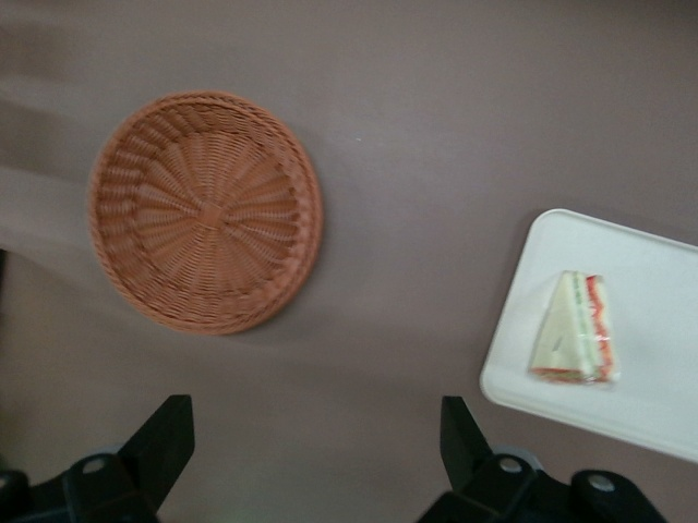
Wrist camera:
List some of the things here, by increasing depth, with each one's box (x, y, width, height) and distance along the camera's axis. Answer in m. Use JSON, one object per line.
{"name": "white tray", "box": [481, 209, 217, 253], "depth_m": 0.536}
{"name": "brown wicker basket", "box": [88, 92, 235, 243], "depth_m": 0.549}

